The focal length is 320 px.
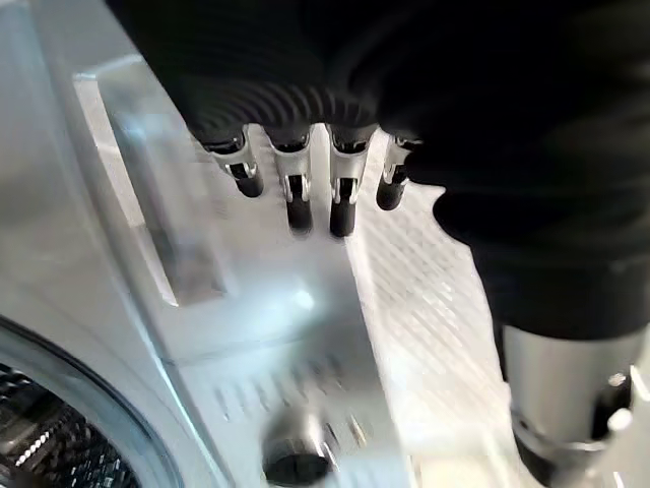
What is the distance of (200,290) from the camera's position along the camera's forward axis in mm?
216

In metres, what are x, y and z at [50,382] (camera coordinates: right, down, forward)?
(-0.230, 0.098, 0.260)

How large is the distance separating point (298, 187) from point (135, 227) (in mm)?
119

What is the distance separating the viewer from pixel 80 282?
0.221 metres

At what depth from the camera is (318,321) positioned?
0.218m

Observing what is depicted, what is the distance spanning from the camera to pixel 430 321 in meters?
0.254

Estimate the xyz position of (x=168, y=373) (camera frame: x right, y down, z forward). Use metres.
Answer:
(-0.121, 0.082, 0.237)

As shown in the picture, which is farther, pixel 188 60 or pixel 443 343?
pixel 443 343

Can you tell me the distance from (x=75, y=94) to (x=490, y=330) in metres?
0.318

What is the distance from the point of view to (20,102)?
19.2 centimetres

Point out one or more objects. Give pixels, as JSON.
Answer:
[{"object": "round knob", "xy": [296, 460]}]

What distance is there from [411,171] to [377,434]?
0.229 m

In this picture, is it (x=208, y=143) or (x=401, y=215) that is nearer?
(x=208, y=143)

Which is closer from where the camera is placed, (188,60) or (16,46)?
(188,60)

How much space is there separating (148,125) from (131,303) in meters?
0.119

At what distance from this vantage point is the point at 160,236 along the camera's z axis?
208 millimetres

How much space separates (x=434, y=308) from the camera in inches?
9.86

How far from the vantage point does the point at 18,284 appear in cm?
22.6
